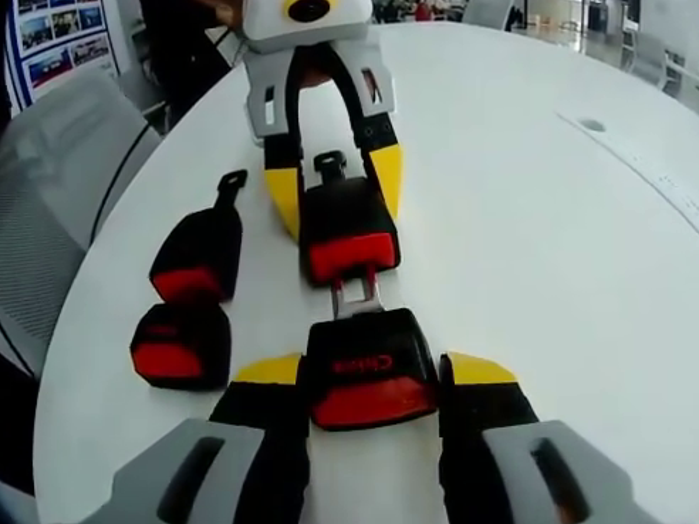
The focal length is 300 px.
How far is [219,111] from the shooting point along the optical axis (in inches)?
18.99

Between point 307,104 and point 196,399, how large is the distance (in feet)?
1.37

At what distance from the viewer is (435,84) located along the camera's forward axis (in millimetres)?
410

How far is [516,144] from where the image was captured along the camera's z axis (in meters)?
0.26

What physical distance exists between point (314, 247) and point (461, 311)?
0.08 metres

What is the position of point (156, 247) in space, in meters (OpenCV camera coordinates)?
(-0.167, -0.008, 0.223)

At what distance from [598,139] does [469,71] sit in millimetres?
306

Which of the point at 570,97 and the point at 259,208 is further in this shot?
the point at 570,97

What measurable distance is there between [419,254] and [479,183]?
0.09 meters

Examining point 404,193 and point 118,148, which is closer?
point 404,193

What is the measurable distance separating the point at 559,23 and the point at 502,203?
221.03 inches

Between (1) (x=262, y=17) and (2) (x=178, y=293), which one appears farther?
(2) (x=178, y=293)

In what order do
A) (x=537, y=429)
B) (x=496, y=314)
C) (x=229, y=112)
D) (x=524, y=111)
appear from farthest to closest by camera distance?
(x=229, y=112), (x=524, y=111), (x=496, y=314), (x=537, y=429)

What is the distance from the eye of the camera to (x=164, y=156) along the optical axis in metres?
0.38

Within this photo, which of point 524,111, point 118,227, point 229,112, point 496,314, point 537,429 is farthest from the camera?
point 229,112

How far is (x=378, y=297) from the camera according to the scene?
0.493 feet

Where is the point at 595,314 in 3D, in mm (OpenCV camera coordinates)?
(138, 35, 126)

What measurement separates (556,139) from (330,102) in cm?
31.7

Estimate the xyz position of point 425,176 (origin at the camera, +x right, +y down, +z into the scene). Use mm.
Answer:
(63, -70, 235)

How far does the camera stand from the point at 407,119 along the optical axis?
1.047 ft

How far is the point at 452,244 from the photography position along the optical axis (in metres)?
0.18

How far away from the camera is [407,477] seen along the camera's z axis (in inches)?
3.87

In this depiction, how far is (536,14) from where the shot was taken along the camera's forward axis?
2.98 metres
